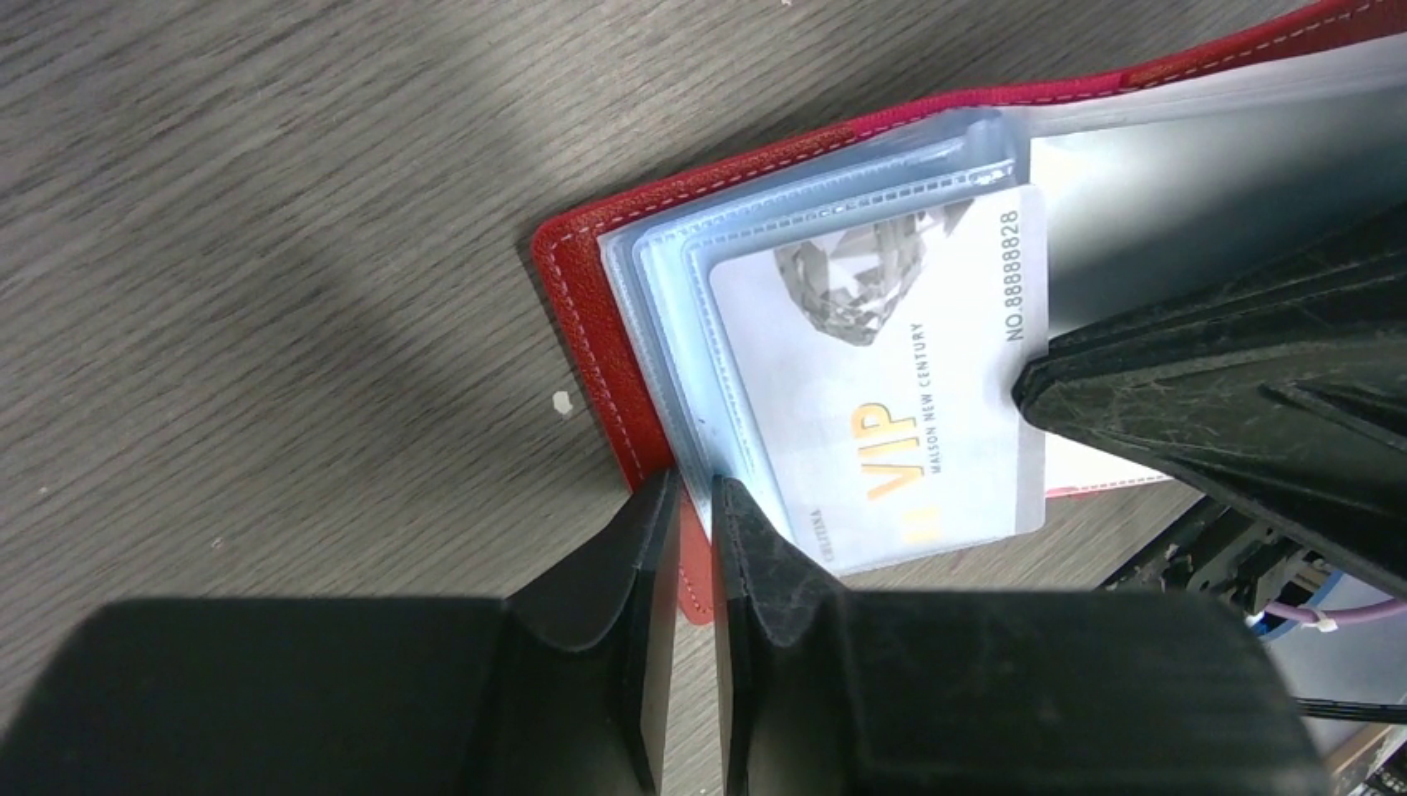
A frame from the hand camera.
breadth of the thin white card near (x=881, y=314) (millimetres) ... 52
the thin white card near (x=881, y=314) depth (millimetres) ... 123
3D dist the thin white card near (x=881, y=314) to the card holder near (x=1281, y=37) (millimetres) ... 74
